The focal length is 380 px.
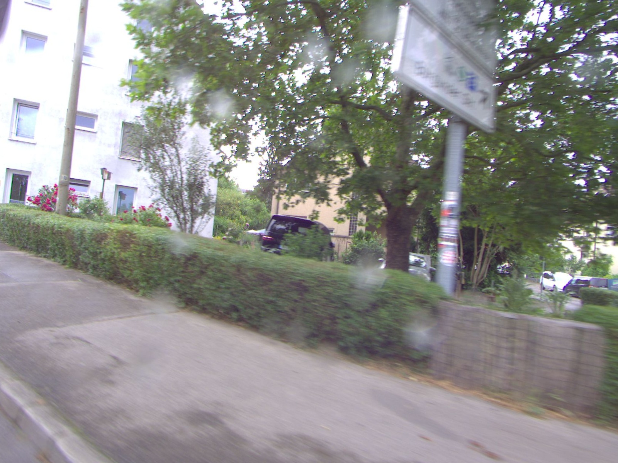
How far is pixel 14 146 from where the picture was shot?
15.0m

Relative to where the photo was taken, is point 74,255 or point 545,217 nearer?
point 545,217

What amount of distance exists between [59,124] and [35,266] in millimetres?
10432

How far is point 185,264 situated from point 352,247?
66.4 feet

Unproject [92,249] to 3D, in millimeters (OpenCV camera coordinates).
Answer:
(-4275, 354, 7395)

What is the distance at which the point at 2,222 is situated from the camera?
11252 millimetres

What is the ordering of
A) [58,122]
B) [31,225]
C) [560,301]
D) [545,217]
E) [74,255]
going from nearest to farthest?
[545,217] → [74,255] → [31,225] → [560,301] → [58,122]

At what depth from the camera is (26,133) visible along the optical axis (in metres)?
15.6

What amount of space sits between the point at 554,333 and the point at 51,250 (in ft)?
32.7

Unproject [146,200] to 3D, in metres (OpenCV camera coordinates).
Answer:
(-7.31, -1.34, 16.93)

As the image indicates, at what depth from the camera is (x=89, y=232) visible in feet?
24.3

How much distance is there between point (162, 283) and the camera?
6114mm

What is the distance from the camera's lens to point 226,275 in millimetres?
5186

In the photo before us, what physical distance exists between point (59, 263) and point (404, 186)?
8068mm

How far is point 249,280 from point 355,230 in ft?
78.6

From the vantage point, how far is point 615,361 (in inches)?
141

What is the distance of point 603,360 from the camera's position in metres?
3.67

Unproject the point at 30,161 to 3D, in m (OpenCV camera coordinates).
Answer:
(-11.34, -2.75, 15.26)

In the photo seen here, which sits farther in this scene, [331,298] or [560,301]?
[560,301]

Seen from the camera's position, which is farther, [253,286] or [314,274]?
[253,286]

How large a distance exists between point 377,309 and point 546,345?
1.67m

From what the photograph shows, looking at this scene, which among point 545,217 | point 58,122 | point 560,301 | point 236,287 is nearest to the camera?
point 236,287

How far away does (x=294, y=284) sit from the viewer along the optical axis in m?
4.69
